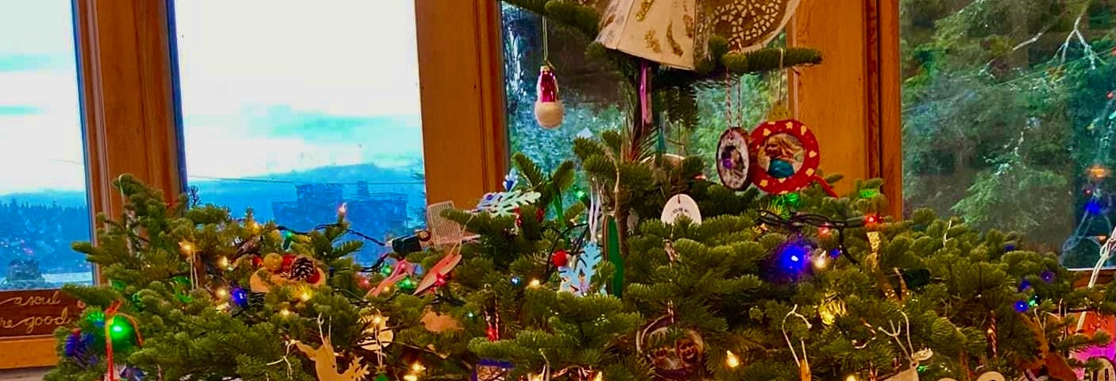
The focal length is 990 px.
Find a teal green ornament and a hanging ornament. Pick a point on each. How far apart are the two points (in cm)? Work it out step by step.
Teal green ornament: pixel (615, 256), depth: about 102.3 cm
Hanging ornament: pixel (785, 151), depth: about 102.6 cm
Difference in the image plane: about 20.7 cm
Depth difference = 102.6 - 102.3 = 0.3 cm
Straight-line distance = sqrt(difference in the image plane^2 + depth difference^2) = sqrt(20.7^2 + 0.3^2) = 20.7 cm
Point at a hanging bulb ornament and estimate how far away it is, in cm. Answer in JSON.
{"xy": [547, 90], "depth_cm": 119.0}
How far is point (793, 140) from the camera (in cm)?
103.0
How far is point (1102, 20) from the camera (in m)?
1.773
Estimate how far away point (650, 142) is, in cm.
107.2
